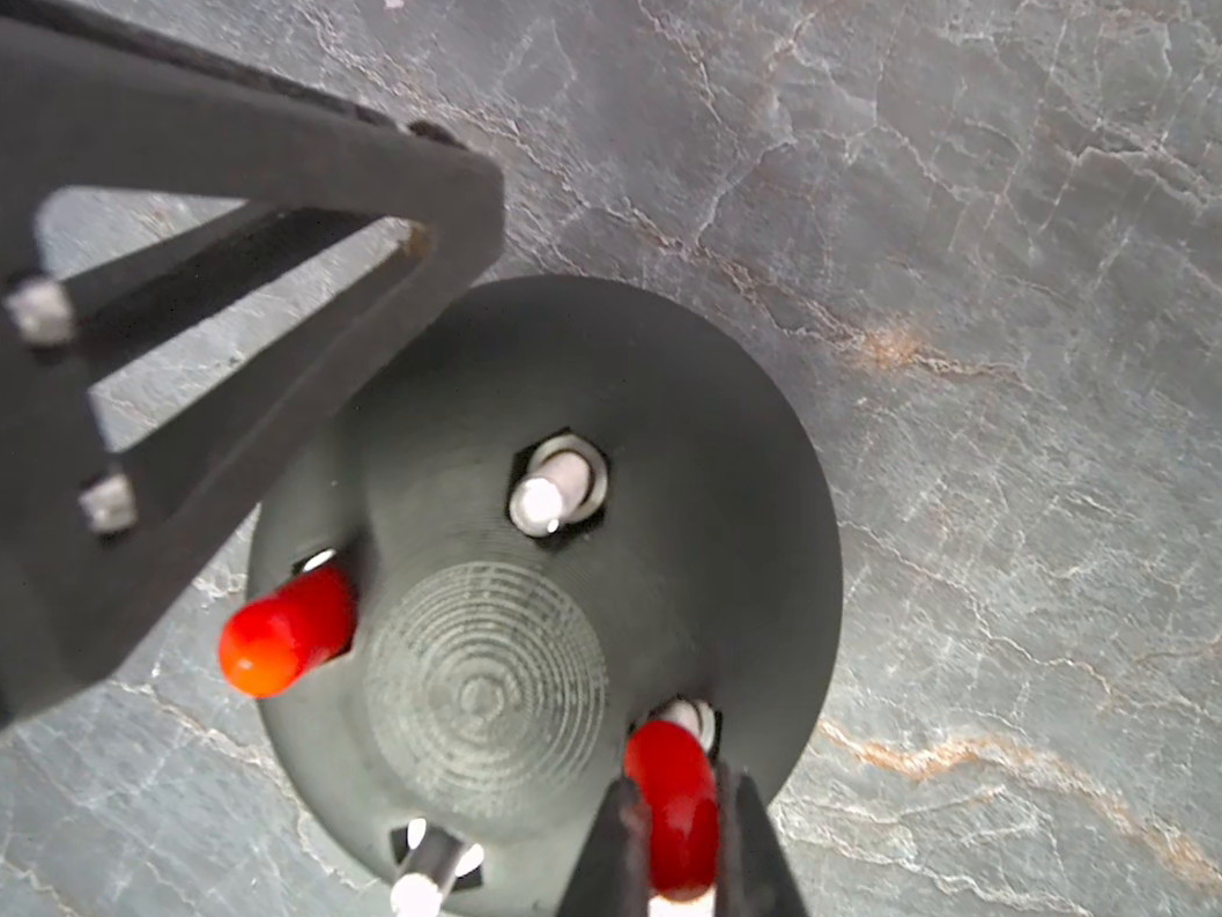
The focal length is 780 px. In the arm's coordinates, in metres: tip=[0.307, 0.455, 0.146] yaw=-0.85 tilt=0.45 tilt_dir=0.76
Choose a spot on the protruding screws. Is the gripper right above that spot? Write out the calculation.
Protruding screws: at (552, 493)
Spot straight below the gripper: (677, 831)
Gap right in the picture ~ -0.019 m
Gap up in the picture ~ 0.036 m
Picture right, in the arm's axes = (cos(yaw), sin(yaw)) = (cos(-0.85), sin(-0.85)) = (0.660, -0.751)
Picture up, in the arm's axes = (-sin(yaw), cos(yaw)) = (0.751, 0.660)
Move = gap right * picture right + gap up * picture up = -0.019 * (0.660, -0.751) + 0.036 * (0.751, 0.660) = (0.014, 0.038) m
Target = tip + move = (0.307, 0.455) + (0.014, 0.038) = (0.321, 0.493) m
Length of the move = sqrt(0.014**2 + 0.038**2) = 0.040 m
Lined up (within 0.02 m)? 0.040 >= 0.02, so no
